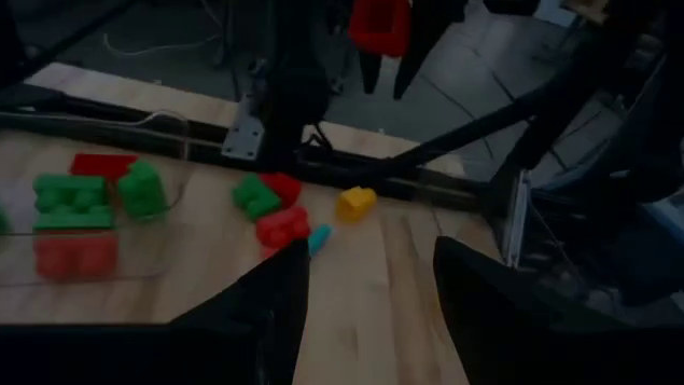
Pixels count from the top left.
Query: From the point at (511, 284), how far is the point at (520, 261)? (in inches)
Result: 21.1 in
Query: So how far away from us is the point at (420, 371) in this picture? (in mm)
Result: 368 mm
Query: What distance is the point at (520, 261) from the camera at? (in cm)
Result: 54.2 cm
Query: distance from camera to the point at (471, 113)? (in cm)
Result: 285.2 cm
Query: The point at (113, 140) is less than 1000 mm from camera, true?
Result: yes
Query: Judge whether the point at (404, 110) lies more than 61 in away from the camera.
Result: yes
